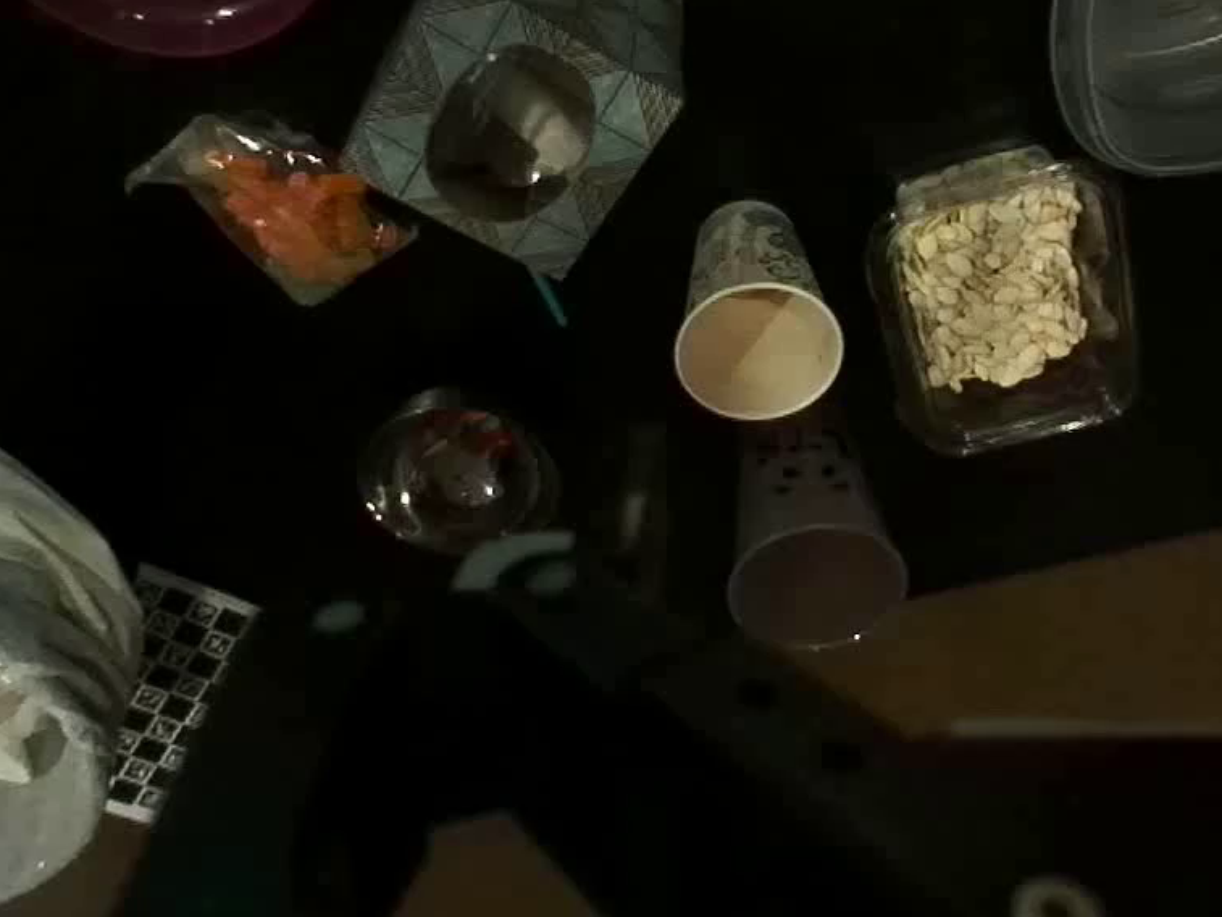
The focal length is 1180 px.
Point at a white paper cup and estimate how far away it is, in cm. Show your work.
Location: (762, 336)
Opposite edges: (743, 421), (786, 219)
Size in pixels = √((786 - 743)² + (421 - 219)²) = 207 px
Real size ≈ 12.1 cm
Distance from the camera = focal length × real size / size in pixels = 1180 × 12.1 / 207 = 69.0 cm
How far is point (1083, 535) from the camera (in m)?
0.878
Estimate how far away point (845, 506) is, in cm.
63.4
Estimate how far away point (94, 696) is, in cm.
52.7
